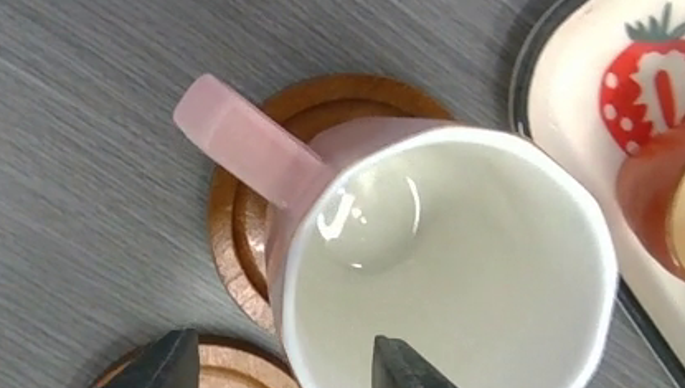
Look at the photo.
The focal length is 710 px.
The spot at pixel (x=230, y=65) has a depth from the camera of 27 cm.
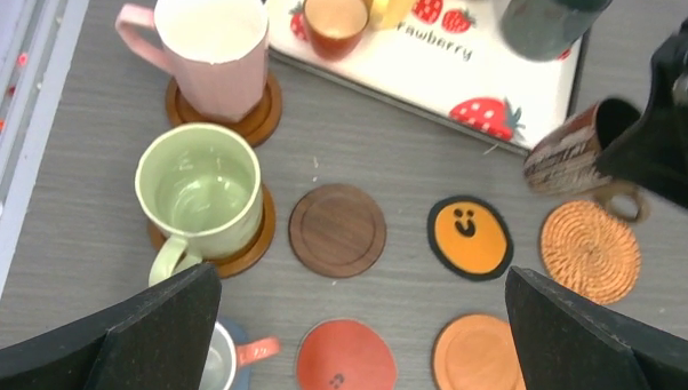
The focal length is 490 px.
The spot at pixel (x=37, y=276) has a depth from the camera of 42 cm.
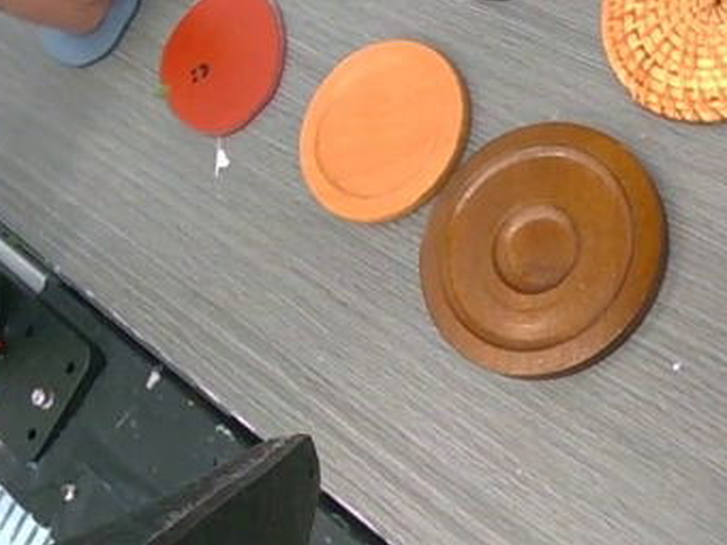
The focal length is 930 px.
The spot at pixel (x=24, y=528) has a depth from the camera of 52 cm.
